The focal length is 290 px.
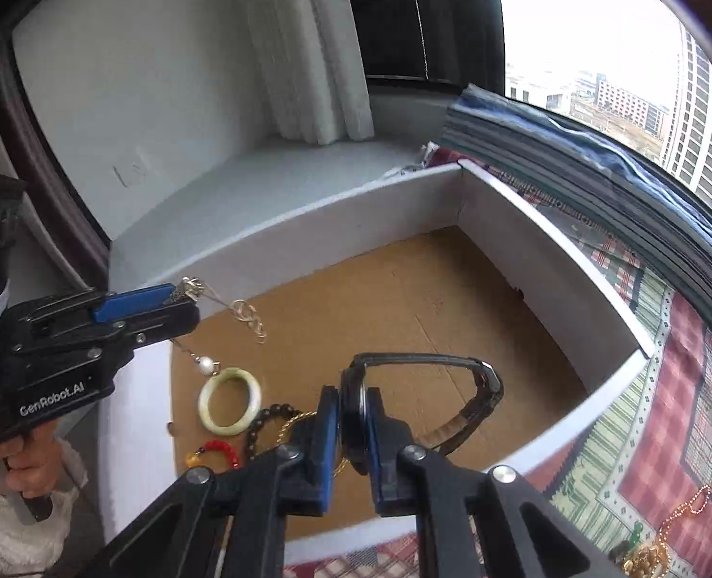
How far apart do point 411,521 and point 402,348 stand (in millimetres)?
188

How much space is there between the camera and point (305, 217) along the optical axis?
0.321 m

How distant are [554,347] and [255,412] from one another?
325mm

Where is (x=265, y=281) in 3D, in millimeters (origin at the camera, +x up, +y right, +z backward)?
(11, -116, -365)

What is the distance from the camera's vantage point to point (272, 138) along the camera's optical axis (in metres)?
0.852

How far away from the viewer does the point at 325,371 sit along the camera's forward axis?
293 mm

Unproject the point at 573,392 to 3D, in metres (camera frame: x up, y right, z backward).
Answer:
(-0.099, 0.225, -0.227)

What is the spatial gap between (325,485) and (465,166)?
368 millimetres

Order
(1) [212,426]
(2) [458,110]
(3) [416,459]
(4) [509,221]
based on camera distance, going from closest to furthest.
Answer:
(3) [416,459] → (1) [212,426] → (4) [509,221] → (2) [458,110]

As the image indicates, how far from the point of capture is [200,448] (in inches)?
9.64

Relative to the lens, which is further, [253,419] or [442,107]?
[442,107]

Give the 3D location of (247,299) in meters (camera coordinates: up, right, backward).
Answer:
(-0.013, -0.145, -0.376)

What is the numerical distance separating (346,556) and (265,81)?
1.025 m

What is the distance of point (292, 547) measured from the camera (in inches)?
4.52

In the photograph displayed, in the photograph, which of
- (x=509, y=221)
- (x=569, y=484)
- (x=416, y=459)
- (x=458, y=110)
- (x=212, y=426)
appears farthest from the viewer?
(x=458, y=110)

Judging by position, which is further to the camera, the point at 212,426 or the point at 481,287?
the point at 481,287

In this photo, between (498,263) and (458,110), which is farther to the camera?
(458,110)

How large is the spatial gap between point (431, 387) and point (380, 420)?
7.49 inches

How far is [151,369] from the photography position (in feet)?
0.936

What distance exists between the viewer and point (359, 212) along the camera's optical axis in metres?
0.342

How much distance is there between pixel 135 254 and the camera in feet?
1.869

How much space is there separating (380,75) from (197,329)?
0.853 meters

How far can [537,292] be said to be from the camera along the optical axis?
0.917ft
